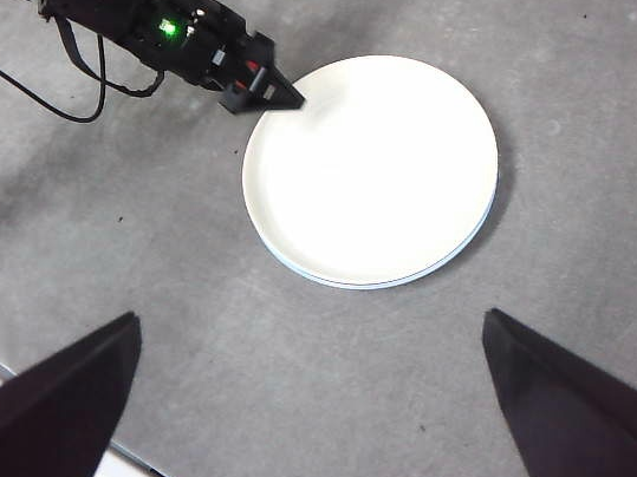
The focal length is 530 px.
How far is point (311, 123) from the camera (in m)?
0.48
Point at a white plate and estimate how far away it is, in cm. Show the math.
Position in the image: (369, 184)
Opposite edges: (242, 172), (496, 172)
Span in the image = 496 - 242 = 254 px
Real span ~ 20.6 cm
Depth = focal length * real span / span in the image = 530 * 20.6 / 254 = 43.0 cm
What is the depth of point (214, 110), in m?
0.52
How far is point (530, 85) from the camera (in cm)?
46.3
